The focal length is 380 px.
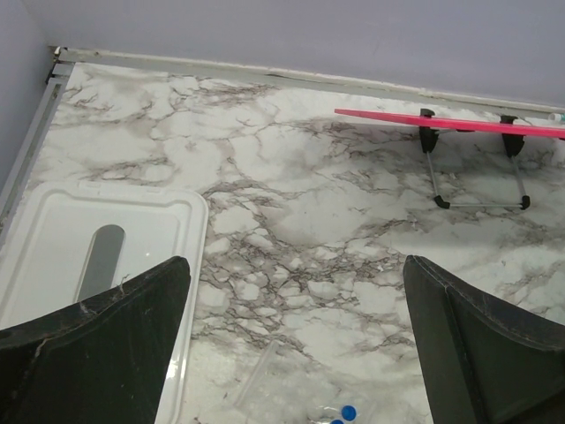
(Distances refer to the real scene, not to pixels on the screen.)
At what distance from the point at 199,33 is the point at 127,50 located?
0.418ft

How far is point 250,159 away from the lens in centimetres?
55.7

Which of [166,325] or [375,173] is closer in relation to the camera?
[166,325]

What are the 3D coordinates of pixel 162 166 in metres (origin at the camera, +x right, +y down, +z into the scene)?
(-0.162, -0.062, 0.540)

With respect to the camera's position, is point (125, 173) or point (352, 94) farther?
point (352, 94)

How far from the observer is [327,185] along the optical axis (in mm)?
547

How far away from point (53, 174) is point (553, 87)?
804 mm

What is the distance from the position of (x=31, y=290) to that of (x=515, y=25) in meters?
0.726

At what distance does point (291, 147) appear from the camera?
57.3 cm

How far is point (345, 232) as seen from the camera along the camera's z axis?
0.515m

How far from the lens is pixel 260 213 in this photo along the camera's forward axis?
0.519 m

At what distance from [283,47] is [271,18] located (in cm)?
5.2

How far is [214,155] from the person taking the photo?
21.85 inches

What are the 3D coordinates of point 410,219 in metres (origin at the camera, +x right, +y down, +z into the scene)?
(0.184, 0.011, 0.532)

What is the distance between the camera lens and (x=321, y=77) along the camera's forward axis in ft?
2.114

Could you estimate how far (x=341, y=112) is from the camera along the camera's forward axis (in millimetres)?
579

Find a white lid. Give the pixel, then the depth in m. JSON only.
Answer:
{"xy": [99, 256], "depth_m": 0.460}

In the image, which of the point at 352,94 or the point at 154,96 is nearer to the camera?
the point at 154,96
